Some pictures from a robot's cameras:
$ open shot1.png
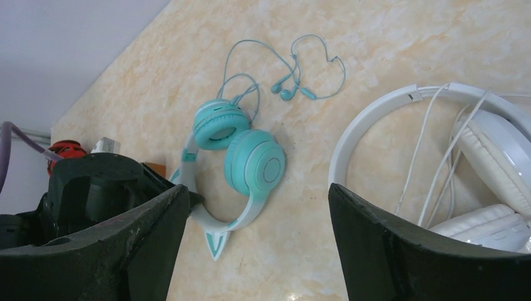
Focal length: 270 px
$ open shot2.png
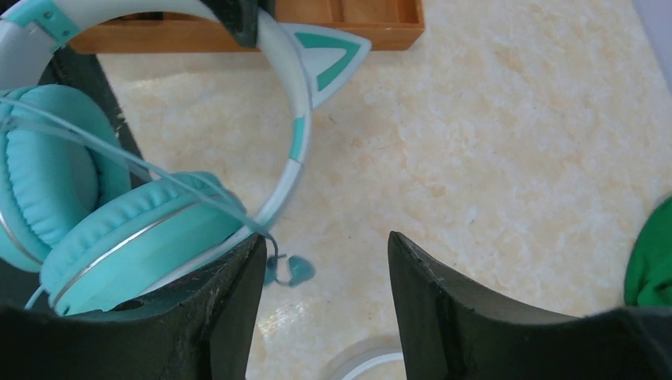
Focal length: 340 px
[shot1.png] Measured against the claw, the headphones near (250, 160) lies left.
